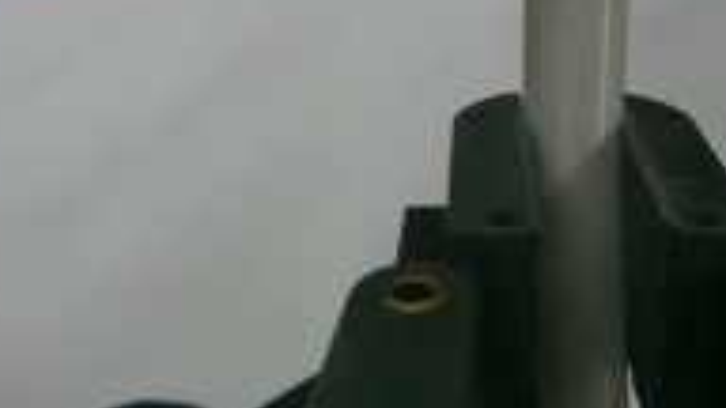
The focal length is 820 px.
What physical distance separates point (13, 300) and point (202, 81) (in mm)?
112

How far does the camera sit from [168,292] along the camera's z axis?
0.310 metres

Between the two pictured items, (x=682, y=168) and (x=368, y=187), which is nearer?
(x=682, y=168)

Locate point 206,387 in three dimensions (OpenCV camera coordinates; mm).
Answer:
(-50, 59, 291)

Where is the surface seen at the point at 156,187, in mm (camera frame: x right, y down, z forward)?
(-77, -8, 334)

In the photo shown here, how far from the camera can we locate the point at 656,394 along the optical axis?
0.080 m

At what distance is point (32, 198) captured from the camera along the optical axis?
332 mm

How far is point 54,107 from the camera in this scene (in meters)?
0.356

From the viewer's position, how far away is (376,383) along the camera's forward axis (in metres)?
0.063

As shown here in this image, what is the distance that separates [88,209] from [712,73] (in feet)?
0.898

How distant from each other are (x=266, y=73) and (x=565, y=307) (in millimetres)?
288

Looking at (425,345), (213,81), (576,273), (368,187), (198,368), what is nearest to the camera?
(425,345)

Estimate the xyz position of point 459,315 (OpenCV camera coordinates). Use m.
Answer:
(0.008, 0.009, 0.069)

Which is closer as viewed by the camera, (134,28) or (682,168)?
(682,168)

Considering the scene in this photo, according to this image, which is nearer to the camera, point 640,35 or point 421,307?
point 421,307

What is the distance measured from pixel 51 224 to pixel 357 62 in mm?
137

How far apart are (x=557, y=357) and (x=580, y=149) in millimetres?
24

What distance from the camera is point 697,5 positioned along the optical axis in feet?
1.270

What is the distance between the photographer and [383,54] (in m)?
0.371

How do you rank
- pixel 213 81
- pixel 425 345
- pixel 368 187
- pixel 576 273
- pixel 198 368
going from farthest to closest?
pixel 213 81 > pixel 368 187 > pixel 198 368 > pixel 576 273 > pixel 425 345

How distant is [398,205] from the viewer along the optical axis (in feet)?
1.076

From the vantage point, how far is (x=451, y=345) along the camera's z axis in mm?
66

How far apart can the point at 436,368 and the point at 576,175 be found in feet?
0.129
